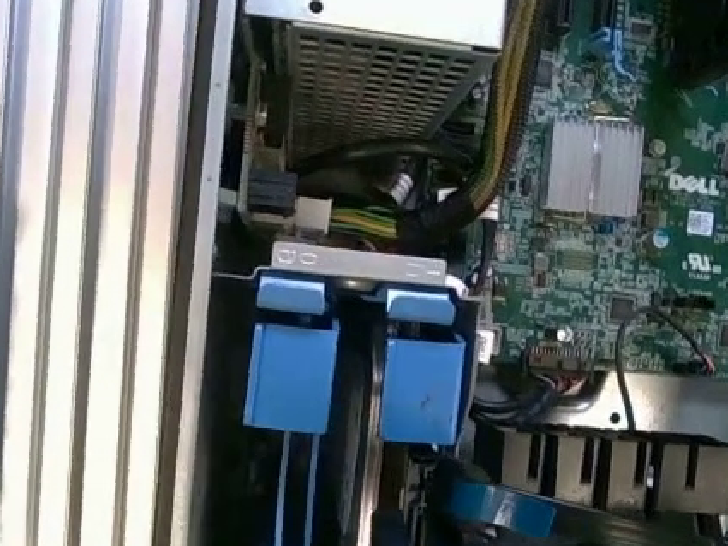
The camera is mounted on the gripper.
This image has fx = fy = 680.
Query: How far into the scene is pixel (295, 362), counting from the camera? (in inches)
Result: approximately 6.6 inches
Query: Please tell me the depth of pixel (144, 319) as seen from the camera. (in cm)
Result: approximately 32.4 centimetres
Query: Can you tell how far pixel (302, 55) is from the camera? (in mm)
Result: approximately 184 millimetres
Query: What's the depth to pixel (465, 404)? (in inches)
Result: approximately 6.9 inches
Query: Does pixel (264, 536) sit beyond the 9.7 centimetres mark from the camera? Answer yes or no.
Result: yes
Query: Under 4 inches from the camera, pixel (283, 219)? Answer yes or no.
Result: no
